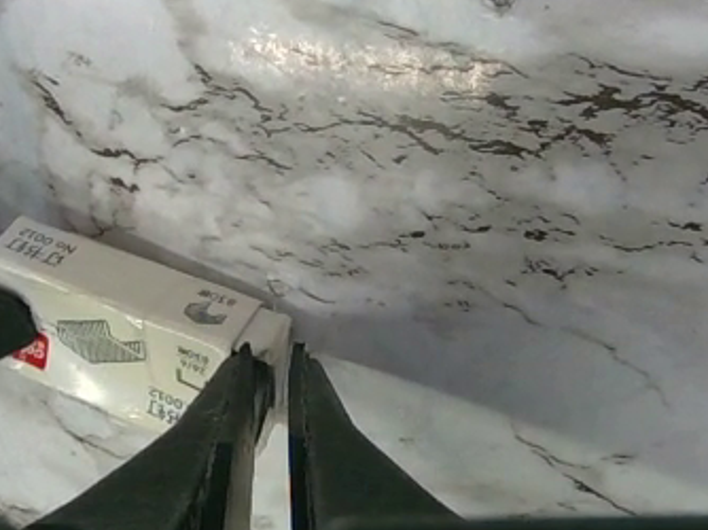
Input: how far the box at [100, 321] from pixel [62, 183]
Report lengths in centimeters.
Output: approx. 3.2 cm
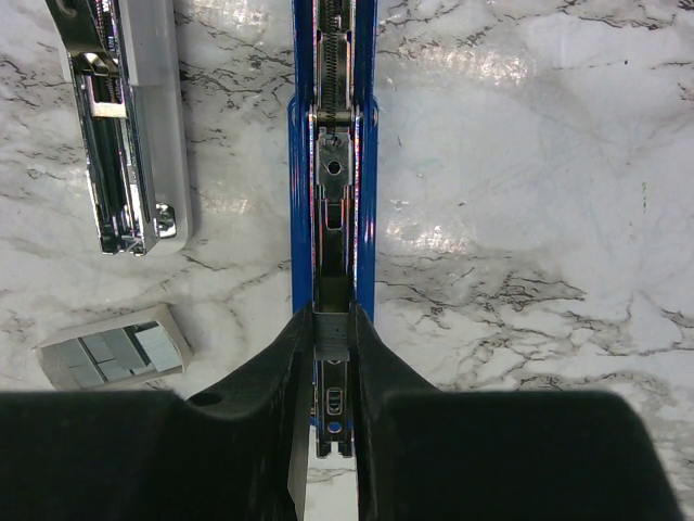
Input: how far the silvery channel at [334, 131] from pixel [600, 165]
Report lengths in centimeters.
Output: approx. 10.9 cm
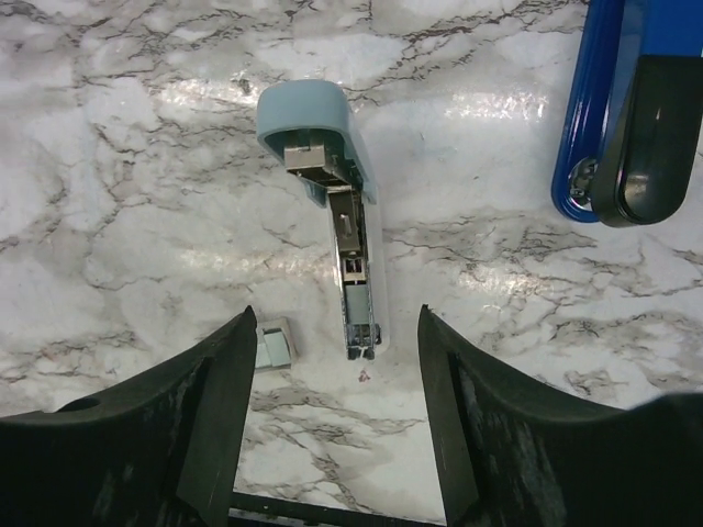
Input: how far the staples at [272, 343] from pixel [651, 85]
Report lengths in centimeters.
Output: approx. 22.2 cm
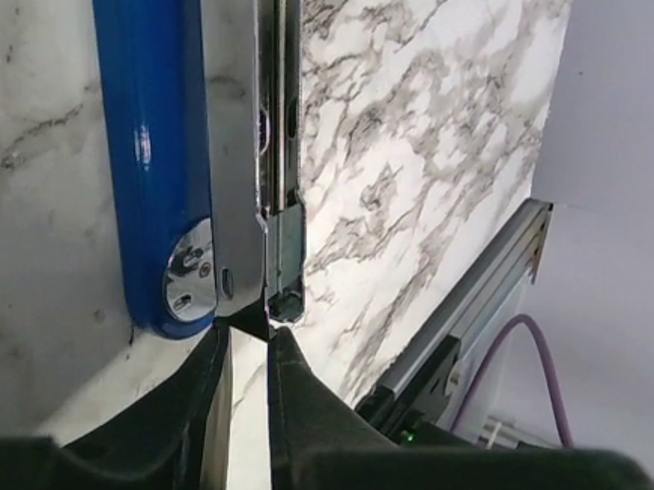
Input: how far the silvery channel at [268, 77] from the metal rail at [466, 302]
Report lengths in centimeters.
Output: approx. 36.9 cm
